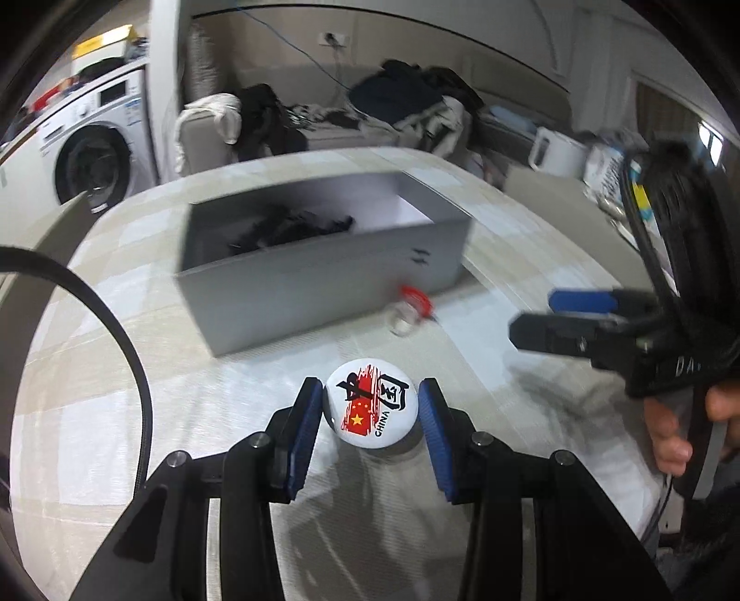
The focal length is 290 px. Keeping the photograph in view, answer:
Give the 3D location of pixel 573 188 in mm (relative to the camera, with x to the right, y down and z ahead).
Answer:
(384, -241, 397)

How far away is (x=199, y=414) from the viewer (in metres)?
0.13

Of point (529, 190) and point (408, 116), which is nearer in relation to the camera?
point (529, 190)

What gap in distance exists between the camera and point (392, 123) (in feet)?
3.43

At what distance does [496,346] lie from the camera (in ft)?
0.61

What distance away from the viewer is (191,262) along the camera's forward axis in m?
0.14

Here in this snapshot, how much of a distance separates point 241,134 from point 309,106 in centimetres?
47.7

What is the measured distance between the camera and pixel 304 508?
0.352 ft

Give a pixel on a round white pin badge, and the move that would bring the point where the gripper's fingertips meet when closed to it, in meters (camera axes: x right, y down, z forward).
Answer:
(371,407), offset (0.001, 0.004, -0.013)

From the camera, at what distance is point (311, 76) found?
1.11 m

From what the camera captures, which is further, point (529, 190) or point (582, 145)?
point (582, 145)

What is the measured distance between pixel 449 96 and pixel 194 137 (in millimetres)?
1176

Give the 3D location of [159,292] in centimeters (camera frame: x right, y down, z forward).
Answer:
(-18.2, -2.0, 19.7)

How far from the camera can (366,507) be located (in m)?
0.11

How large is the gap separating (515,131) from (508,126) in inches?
3.66

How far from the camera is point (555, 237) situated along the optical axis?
326 mm

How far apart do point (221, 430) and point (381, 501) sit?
0.09m

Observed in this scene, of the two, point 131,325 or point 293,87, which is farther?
point 293,87
